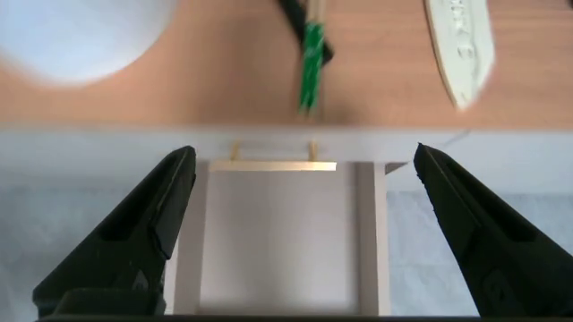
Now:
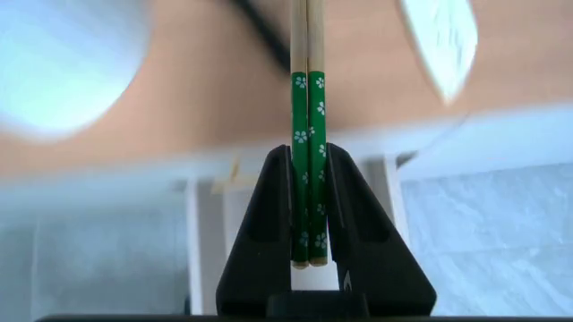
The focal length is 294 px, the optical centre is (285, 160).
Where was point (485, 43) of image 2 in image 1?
[500, 64]
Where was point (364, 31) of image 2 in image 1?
[387, 34]
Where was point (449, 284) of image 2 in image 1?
[409, 294]
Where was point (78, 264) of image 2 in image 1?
[36, 234]
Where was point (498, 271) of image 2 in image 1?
[457, 286]
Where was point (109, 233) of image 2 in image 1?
[75, 205]
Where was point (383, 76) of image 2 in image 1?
[400, 81]
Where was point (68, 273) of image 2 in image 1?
[23, 242]
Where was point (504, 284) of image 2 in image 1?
[461, 300]
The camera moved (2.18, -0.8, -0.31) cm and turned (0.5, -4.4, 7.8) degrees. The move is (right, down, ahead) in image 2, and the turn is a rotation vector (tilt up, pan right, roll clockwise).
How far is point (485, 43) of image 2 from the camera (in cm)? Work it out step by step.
In image 1: (500, 64)
Lens distortion: small
Without the rotation = (500, 64) rotated by (-0.5, 4.4, -7.8) degrees = (520, 30)
Disparity in x = 520 - 485 = 35 px
Pixels from centre = 520 - 285 = 235 px
Depth = (focal length · move right - pixels from centre · move ahead) / disparity = (294 · 2.18 - 235 · (-0.31)) / 35 = (640.92 - (-72.85)) / 35 = 713.77 / 35 = 20.4 cm
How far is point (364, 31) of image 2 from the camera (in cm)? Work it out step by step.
In image 1: (387, 34)
Lens distortion: small
Without the rotation = (387, 34) rotated by (-0.5, 4.4, -7.8) degrees = (394, 19)
Disparity in x = 394 - 364 = 30 px
Pixels from centre = 394 - 285 = 109 px
Depth = (focal length · move right - pixels from centre · move ahead) / disparity = (294 · 2.18 - 109 · (-0.31)) / 30 = (640.92 - (-33.79)) / 30 = 674.71 / 30 = 22.5 cm
